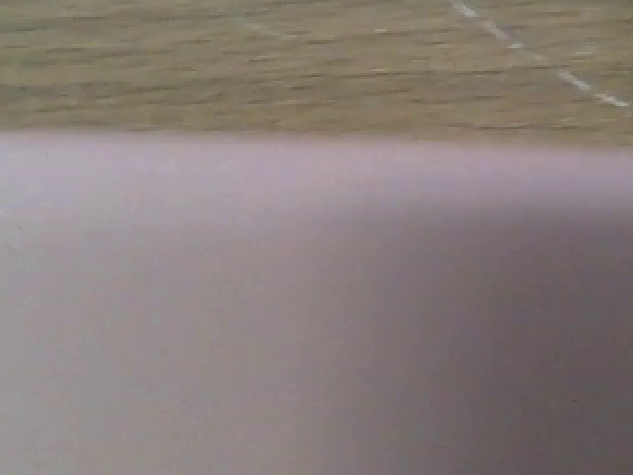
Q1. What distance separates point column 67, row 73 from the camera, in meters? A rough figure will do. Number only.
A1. 0.12

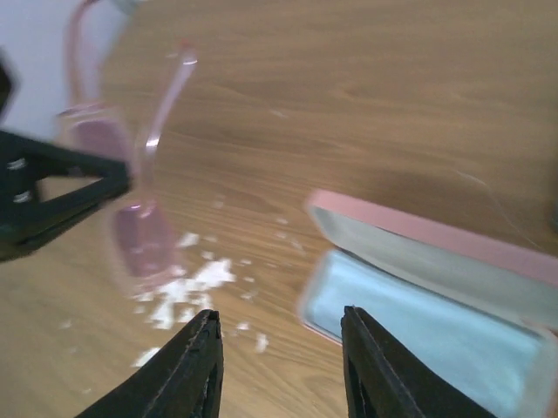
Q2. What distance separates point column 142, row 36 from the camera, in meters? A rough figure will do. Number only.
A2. 0.62

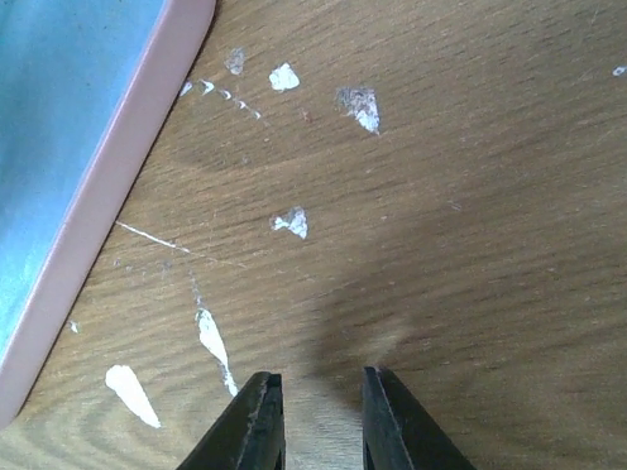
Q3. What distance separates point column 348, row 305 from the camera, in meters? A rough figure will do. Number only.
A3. 0.10

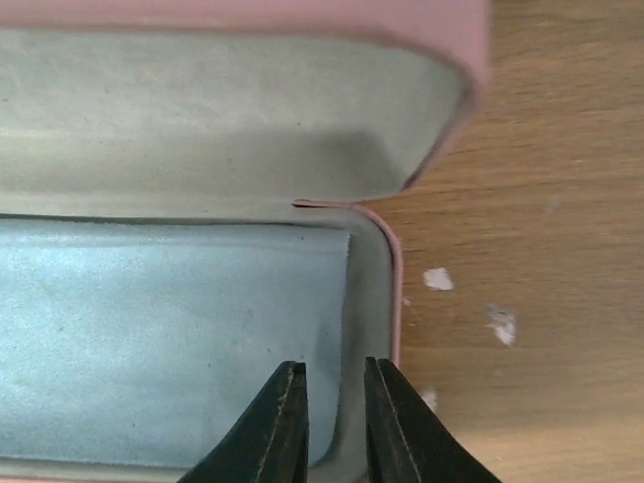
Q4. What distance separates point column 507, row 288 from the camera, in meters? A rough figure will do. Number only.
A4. 0.11

